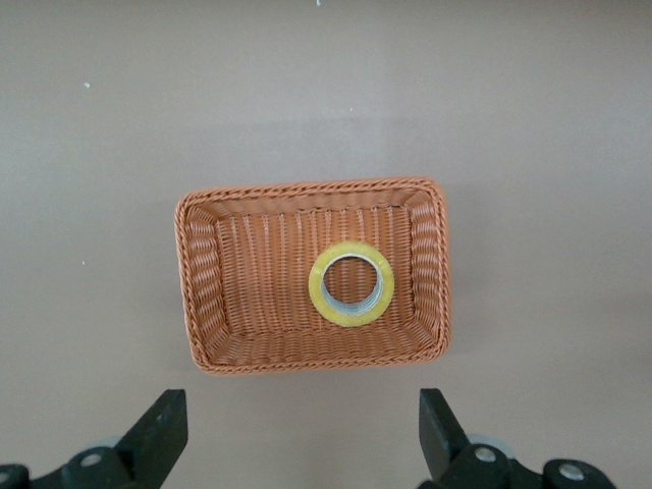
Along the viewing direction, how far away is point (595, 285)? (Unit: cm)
57.5 cm, roughly.
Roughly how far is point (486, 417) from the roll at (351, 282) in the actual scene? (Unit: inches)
I get 11.6 in.
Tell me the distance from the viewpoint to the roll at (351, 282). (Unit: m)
The roll at (351, 282) sits about 0.562 m away.
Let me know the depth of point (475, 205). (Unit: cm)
I'd say 55.6 cm.
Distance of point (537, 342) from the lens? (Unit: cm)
58.4 cm, roughly.
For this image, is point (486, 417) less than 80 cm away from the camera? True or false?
true
